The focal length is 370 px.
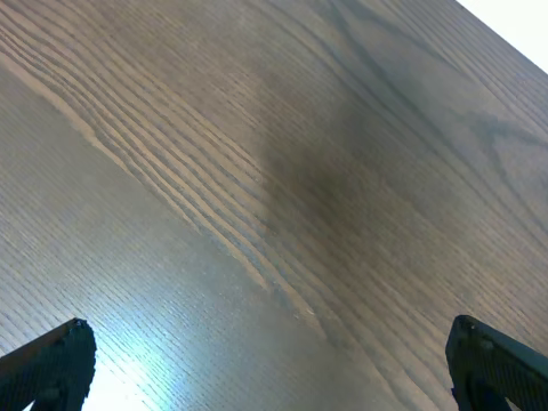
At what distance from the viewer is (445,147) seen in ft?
1.18

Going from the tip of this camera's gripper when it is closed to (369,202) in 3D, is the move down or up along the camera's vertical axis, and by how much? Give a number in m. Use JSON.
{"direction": "up", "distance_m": 0.036}

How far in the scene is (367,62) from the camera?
364mm

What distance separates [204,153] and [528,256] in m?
0.31

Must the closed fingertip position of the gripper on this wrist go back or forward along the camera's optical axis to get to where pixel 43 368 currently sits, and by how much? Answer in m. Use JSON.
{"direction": "back", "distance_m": 0.021}

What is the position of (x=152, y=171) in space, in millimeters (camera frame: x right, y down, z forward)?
(-105, -29, 316)

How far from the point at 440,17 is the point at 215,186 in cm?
29.1

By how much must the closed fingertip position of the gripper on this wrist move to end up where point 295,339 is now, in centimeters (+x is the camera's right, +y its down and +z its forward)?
(2.1, 7.7, 21.3)

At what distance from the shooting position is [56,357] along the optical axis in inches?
3.06

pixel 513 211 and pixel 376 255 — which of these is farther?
pixel 513 211

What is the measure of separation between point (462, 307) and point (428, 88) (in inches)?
8.24

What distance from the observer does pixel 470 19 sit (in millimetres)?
389

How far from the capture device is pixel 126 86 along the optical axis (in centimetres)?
32.7

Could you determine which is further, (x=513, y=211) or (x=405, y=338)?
(x=513, y=211)

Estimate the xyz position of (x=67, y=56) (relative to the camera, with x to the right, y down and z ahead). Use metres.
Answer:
(-0.185, -0.134, 0.324)

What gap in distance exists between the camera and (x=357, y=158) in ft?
1.13

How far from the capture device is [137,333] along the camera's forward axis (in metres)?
0.29

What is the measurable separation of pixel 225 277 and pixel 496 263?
247 mm

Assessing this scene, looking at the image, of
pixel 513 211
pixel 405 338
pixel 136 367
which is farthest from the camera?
pixel 513 211

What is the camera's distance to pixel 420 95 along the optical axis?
0.36 meters

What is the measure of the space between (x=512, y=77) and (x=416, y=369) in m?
0.30

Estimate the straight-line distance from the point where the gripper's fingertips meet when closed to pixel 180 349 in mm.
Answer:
226

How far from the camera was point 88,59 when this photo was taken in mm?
326

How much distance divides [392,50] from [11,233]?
1.251 ft

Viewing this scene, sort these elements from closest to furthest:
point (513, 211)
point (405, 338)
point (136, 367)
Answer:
1. point (136, 367)
2. point (405, 338)
3. point (513, 211)

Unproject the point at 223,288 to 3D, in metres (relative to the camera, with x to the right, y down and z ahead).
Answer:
(-0.043, 0.069, 0.307)

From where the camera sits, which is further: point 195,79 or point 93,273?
point 195,79
